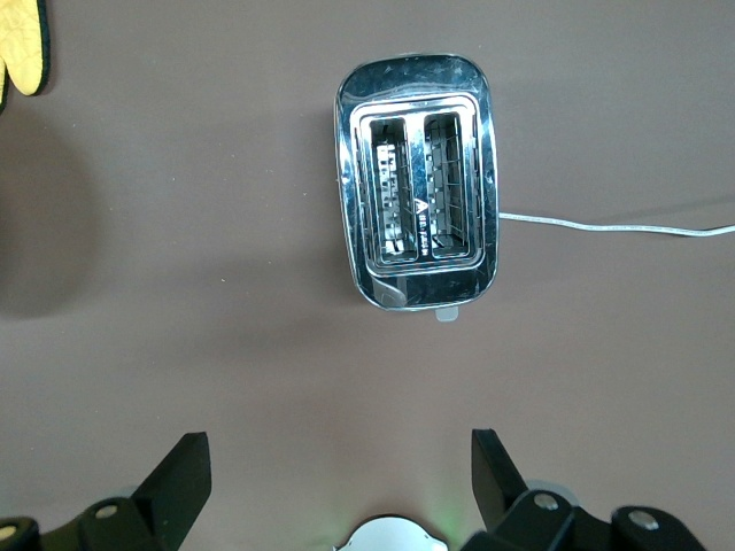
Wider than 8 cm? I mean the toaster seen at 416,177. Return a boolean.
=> true
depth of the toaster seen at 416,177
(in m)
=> 0.433
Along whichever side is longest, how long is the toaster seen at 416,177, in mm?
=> 246
